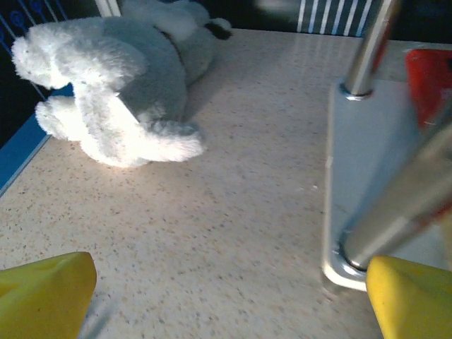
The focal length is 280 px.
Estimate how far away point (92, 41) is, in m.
0.237
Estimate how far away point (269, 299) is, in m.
0.216
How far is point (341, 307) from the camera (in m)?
0.210
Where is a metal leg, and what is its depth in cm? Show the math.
Location: (364, 49)
Opposite edges: (361, 42), (384, 50)
Size in the image = sqrt((384 - 361)^2 + (50 - 42)^2) = 24 px
Actual size ≈ 2.1 cm
Distance from the camera = focal length * actual size / size in the image = 280 * 2.1 / 24 = 24.5 cm
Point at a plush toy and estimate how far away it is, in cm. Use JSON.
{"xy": [120, 92], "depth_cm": 22.3}
